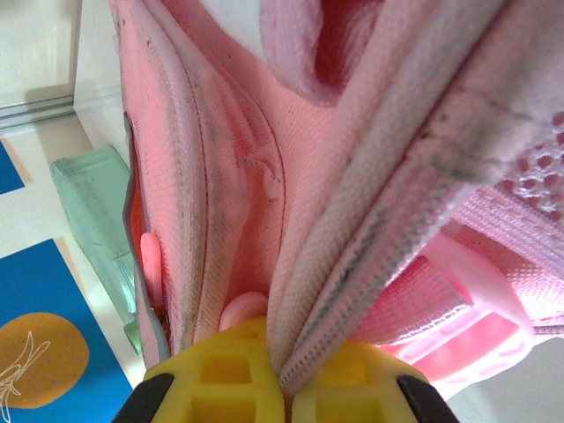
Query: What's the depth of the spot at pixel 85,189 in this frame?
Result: 50.2 centimeters, roughly.
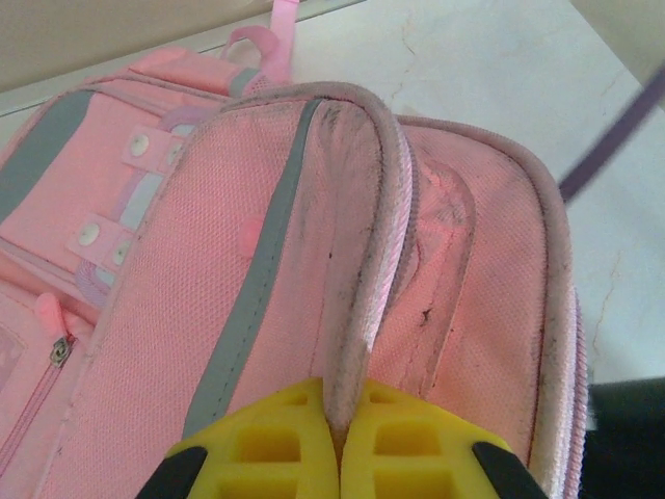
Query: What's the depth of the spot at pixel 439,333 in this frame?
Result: 10.1 centimeters, roughly.
